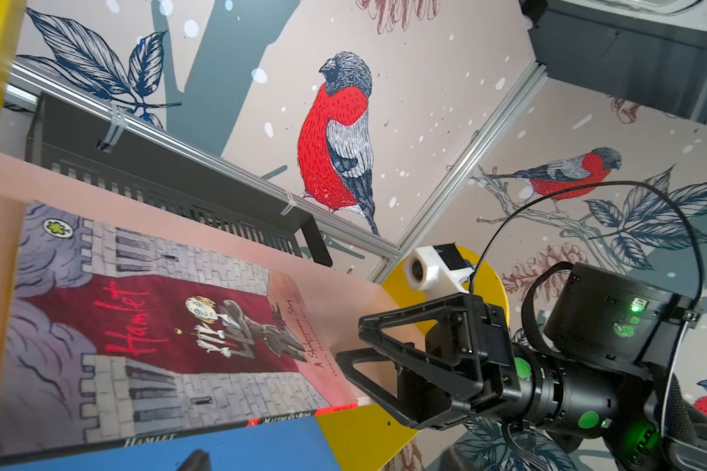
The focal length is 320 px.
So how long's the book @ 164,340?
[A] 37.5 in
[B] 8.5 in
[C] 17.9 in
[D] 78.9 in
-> B
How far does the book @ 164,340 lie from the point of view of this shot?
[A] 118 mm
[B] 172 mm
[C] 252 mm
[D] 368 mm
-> B
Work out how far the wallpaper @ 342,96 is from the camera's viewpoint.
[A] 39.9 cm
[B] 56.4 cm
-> B
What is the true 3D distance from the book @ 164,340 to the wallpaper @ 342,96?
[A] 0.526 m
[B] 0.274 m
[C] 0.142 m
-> A
